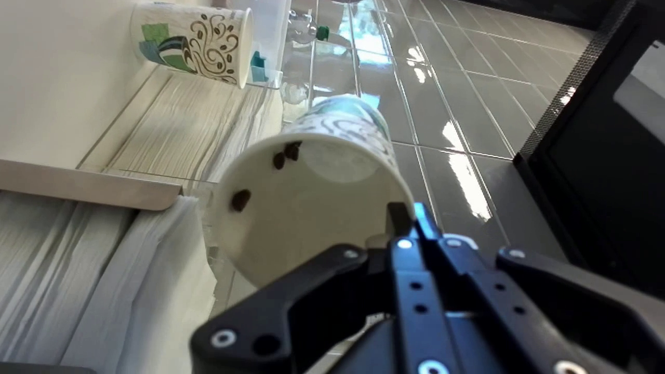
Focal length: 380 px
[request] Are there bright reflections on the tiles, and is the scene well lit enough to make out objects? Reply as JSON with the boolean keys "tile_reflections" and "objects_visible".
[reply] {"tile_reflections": true, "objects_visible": true}
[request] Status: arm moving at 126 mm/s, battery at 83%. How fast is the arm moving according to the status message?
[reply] The arm is moving at 126 mm/s.
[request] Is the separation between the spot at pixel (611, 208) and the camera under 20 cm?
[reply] No
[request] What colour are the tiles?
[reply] Grey
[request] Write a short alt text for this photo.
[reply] A robot gripper is by a tilted paper cup with a few dark bits inside, near stacks of white paper items and a tiled wall.
